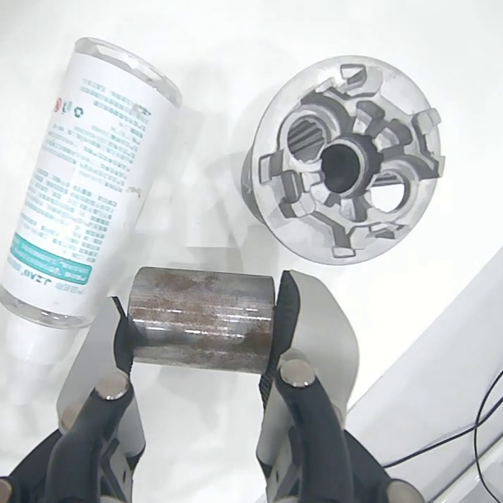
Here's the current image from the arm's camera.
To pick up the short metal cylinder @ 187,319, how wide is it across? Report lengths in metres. Looks like 0.032 metres.
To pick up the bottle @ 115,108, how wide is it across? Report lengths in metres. Looks like 0.035 metres.
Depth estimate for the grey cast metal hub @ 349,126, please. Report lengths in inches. Maybe 3.8 inches.
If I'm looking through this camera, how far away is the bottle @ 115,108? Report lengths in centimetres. It's roughly 10.4 centimetres from the lens.
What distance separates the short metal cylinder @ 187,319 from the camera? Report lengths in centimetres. Estimated at 11.1 centimetres.
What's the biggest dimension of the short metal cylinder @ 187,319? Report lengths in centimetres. 4.6 centimetres.
